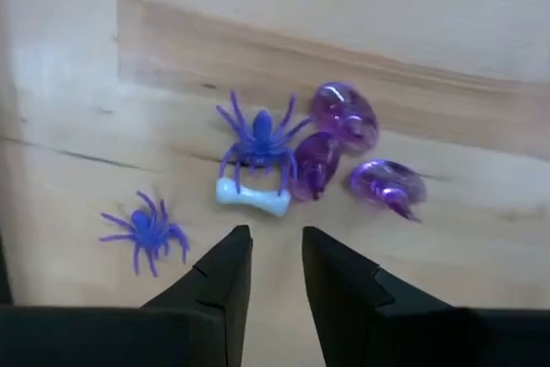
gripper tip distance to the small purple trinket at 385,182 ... 0.039 metres
